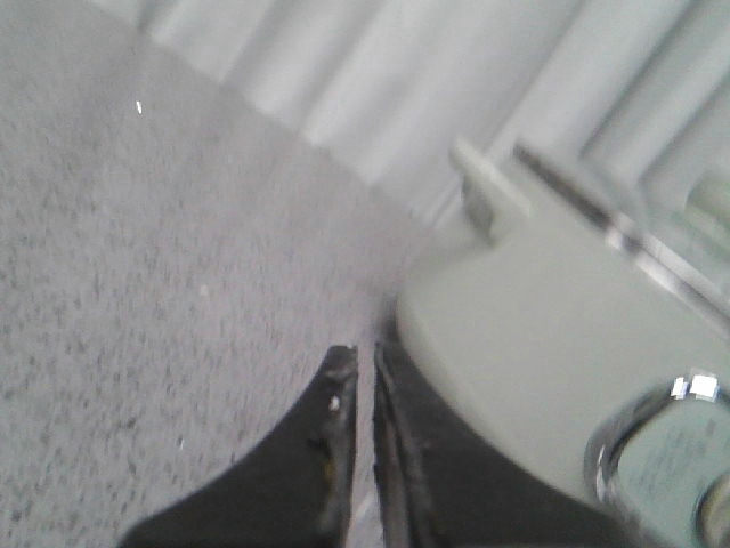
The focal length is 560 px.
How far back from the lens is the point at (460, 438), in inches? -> Its depth is about 3.0 in.
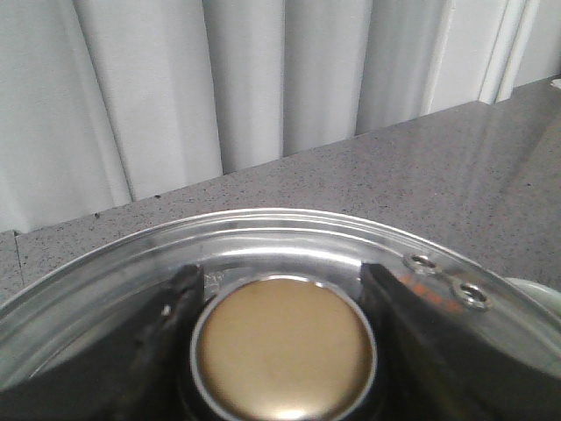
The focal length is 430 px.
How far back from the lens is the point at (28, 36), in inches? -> Its depth is about 13.5 in.
